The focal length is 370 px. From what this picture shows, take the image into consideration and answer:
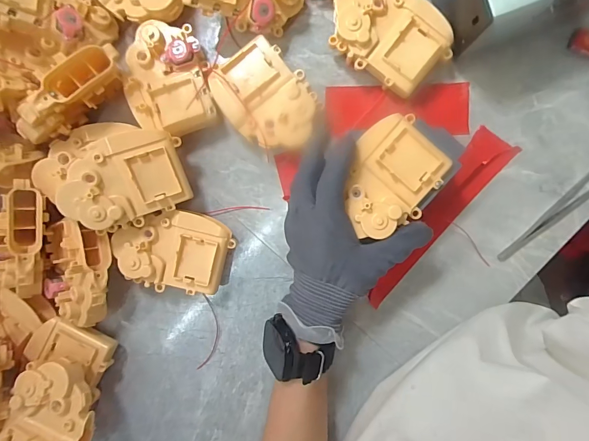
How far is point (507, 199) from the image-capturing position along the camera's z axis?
333 mm

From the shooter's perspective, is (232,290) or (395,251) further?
(232,290)

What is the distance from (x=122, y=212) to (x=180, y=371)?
0.565 ft

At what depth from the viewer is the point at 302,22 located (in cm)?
33.4

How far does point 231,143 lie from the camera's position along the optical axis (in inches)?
13.58

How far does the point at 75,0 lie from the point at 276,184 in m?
0.229

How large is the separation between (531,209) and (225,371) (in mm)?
327

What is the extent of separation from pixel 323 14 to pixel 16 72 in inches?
10.47

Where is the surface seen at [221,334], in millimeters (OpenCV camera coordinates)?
(-71, 110, 354)

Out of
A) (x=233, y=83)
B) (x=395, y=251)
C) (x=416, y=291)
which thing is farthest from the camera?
(x=416, y=291)

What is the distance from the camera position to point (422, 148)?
0.917ft

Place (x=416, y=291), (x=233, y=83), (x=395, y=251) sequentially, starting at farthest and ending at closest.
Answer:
(x=416, y=291), (x=233, y=83), (x=395, y=251)

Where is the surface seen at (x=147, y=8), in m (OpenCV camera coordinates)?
(-0.125, -0.181, 0.315)

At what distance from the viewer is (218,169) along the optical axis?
0.349 m

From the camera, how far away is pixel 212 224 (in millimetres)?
324

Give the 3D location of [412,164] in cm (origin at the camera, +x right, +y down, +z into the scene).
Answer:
(9.1, -4.3, 28.1)

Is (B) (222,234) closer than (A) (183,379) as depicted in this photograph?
Yes

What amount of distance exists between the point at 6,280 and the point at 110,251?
0.296 feet

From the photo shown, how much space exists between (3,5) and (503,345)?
1.562 ft

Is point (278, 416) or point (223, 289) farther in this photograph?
point (223, 289)

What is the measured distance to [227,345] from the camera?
1.166ft

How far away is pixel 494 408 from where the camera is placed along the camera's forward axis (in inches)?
10.05

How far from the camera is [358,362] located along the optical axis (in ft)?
1.151
